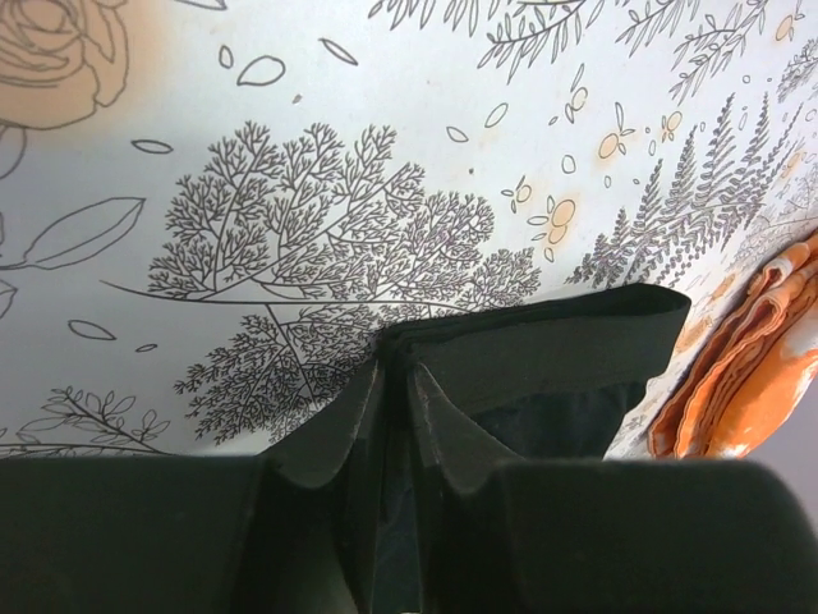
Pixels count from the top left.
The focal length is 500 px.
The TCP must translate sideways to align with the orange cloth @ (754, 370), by 0.26 m to the right.
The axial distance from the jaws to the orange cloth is 0.12 m.
